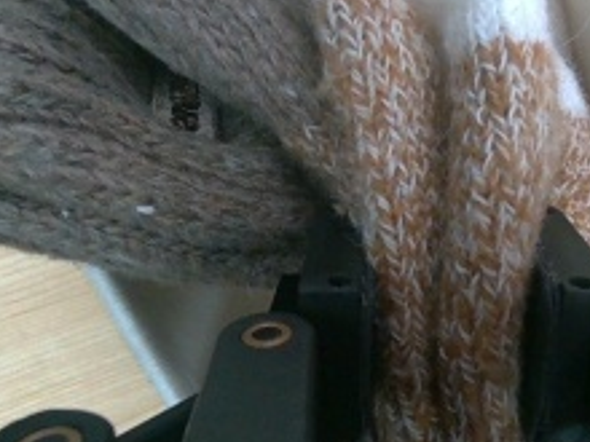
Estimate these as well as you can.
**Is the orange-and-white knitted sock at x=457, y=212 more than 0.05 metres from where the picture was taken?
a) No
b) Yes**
b)

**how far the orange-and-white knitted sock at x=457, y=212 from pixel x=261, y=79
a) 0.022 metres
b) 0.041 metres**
b)

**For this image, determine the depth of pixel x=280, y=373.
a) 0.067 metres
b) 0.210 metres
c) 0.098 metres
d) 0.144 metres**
a)

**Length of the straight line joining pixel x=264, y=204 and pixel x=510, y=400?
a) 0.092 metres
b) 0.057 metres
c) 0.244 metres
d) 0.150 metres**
b)

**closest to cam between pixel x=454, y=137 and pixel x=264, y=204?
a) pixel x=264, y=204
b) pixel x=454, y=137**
b)

